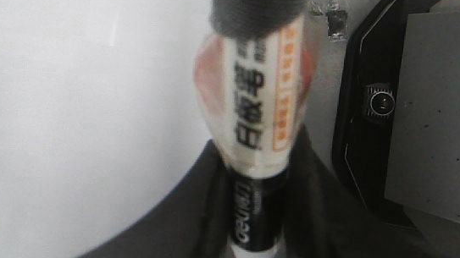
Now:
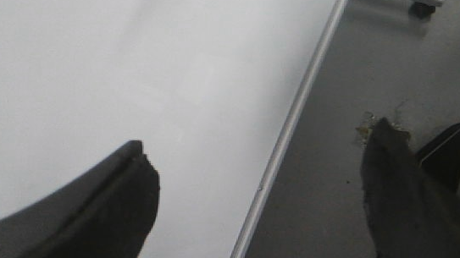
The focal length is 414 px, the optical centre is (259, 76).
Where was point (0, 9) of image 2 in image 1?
out of view
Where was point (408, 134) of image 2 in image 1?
[345, 12]
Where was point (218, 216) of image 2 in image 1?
hidden
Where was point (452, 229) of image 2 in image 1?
on the gripper
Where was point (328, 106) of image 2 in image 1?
out of view
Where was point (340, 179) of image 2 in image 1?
hidden
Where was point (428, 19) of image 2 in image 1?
out of view
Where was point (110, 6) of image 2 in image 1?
out of view
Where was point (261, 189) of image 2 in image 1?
hidden
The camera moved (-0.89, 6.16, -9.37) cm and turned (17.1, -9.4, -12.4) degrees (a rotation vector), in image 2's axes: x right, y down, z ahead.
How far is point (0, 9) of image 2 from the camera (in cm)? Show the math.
In image 1: out of view, so can't triangulate
Estimated depth ≈ 26.4 cm
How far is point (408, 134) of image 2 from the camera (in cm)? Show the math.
In image 1: (345, 12)
Lens distortion: small
With the camera's turn undone = (345, 12) rotated by (-17.1, 9.4, 12.4) degrees = (419, 165)
Disparity in y = 165 - 134 = 31 px
Pixels from centre = 165 - 76 = 89 px
Depth = (focal length × move down - pixels from centre × move ahead) / disparity = (414 × 6.16 - 89 × (-9.37)) / 31 = (2550.24 - (-833.93)) / 31 = 3384.17 / 31 = 109.2 cm
